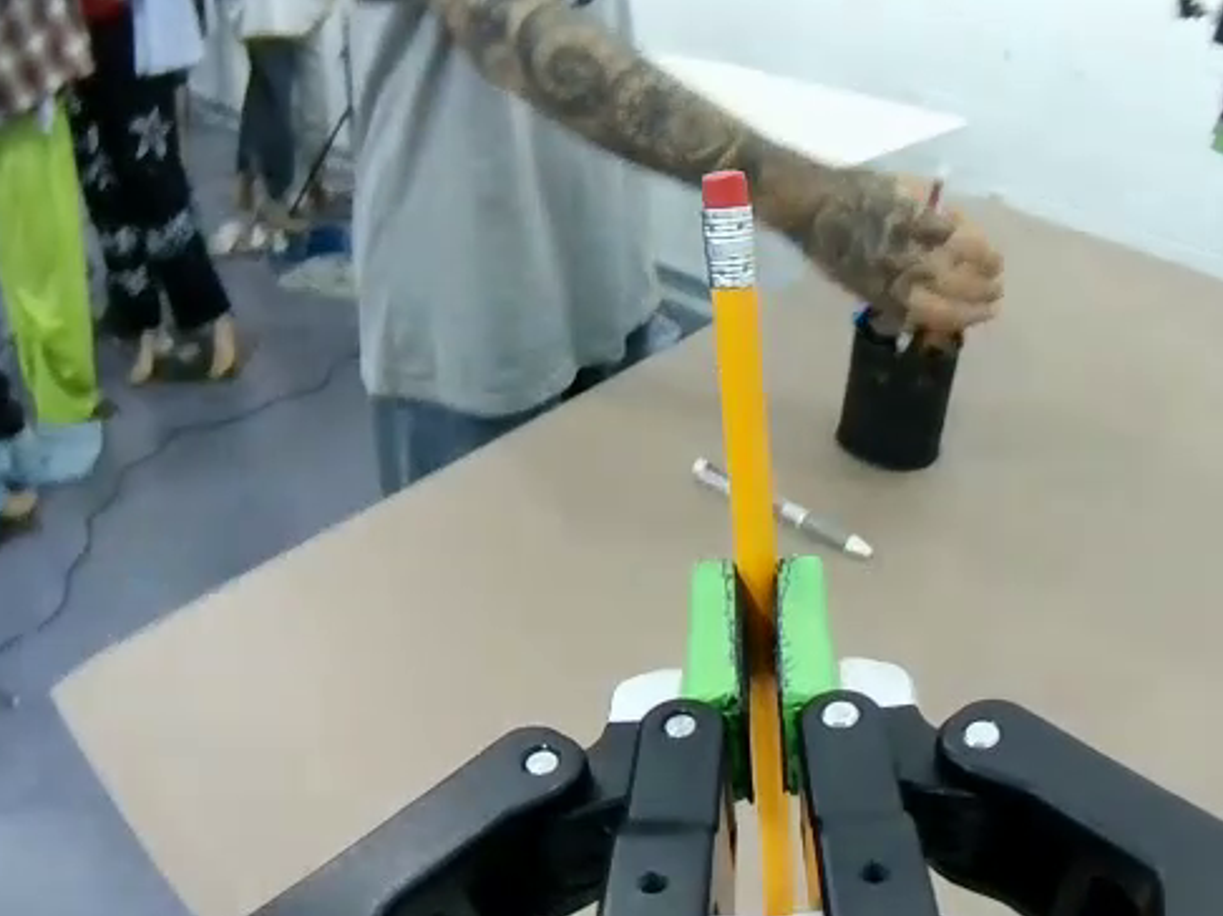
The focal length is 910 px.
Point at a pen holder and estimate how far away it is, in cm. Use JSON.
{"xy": [899, 388], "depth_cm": 62.8}
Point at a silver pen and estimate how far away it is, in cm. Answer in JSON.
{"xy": [849, 547], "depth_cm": 57.1}
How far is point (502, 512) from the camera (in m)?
0.58
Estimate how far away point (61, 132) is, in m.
1.64
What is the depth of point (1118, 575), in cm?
56.5
